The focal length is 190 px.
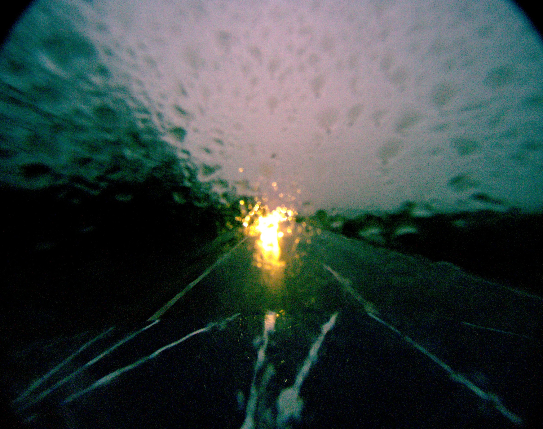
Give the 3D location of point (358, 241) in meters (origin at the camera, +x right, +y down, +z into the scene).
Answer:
(5.54, 1.60, 12.33)

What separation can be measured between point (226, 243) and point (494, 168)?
1235cm

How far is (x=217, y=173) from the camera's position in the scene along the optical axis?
3295 centimetres

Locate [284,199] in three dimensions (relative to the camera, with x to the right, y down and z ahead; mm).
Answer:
(164, -236, 2689)

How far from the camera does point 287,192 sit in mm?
2634

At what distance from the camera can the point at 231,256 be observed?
26.7 ft

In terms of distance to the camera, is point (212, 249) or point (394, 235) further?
point (394, 235)

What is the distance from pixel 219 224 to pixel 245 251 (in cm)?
2207

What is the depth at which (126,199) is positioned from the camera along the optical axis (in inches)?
430

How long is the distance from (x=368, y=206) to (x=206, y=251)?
9525 mm

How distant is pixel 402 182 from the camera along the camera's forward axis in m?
2.23

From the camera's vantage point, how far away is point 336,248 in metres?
9.33

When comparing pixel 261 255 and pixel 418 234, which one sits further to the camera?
pixel 418 234

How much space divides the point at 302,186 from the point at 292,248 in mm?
6922

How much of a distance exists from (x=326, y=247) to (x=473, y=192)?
785cm

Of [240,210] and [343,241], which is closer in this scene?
[343,241]

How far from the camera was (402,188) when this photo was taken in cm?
211

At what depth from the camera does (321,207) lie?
9.24 ft

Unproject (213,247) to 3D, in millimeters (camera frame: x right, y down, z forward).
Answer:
(-3630, 1899, 11736)

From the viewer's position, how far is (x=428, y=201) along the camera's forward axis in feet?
7.14

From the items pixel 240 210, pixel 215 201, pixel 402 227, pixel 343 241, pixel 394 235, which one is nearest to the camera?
pixel 343 241

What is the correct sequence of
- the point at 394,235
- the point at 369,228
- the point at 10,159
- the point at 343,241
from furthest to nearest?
the point at 369,228, the point at 394,235, the point at 343,241, the point at 10,159

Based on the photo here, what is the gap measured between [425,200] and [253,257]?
21.1ft
